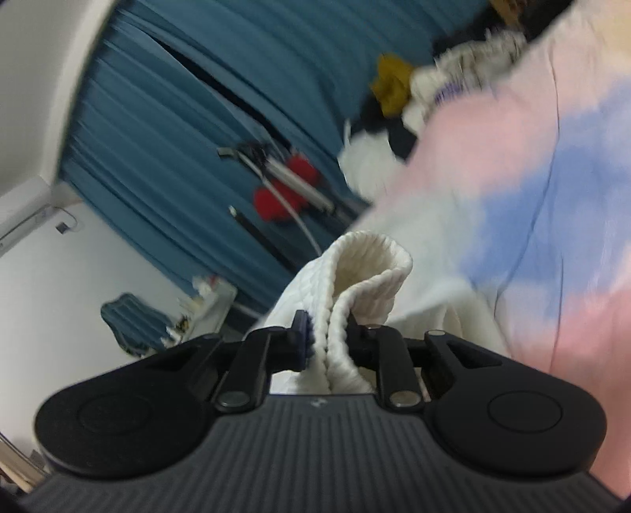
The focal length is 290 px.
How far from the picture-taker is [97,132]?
1.57m

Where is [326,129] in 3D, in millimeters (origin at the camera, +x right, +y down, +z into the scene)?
(21, -640, 1482)

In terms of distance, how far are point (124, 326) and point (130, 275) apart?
0.48m

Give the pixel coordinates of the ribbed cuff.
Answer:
(367, 276)

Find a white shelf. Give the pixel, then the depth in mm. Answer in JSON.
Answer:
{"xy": [209, 304], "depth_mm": 1717}

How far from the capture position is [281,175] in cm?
140.1

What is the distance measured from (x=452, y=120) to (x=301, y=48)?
3.972ft

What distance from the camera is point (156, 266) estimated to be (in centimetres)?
213.2

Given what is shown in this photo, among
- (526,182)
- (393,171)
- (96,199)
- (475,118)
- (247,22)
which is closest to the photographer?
(526,182)

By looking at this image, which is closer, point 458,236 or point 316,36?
point 458,236

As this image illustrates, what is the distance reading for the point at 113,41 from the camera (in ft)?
3.96

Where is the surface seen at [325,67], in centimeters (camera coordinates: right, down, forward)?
(1.4, -94.3, 132.3)

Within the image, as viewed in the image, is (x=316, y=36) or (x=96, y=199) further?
(x=96, y=199)

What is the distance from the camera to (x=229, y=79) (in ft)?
4.47

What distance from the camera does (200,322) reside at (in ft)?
5.35

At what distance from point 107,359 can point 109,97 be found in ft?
5.77

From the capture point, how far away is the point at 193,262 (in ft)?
6.81

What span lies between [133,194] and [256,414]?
7.599ft

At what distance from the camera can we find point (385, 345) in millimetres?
86
